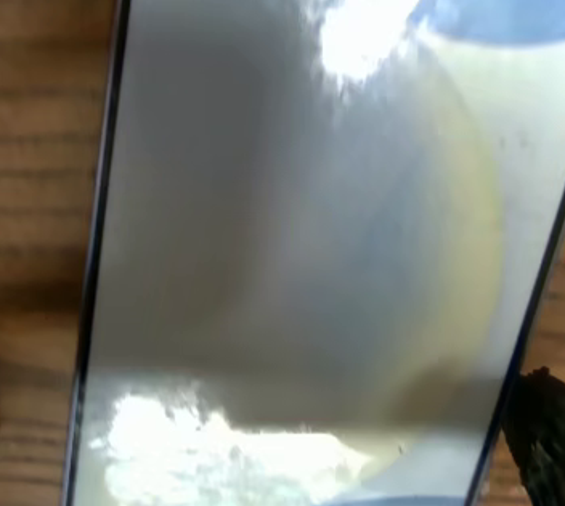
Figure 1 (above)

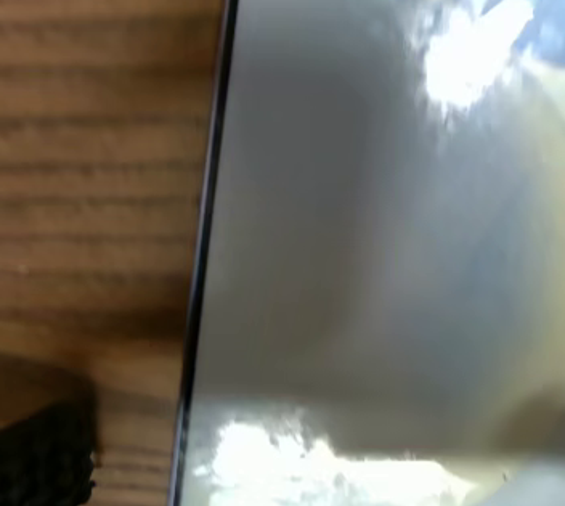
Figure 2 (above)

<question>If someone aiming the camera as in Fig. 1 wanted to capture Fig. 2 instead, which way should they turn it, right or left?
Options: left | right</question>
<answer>left</answer>
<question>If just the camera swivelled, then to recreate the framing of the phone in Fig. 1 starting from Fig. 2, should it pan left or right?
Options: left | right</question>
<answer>right</answer>
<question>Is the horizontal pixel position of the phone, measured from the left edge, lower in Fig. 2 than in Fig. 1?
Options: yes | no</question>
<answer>no</answer>
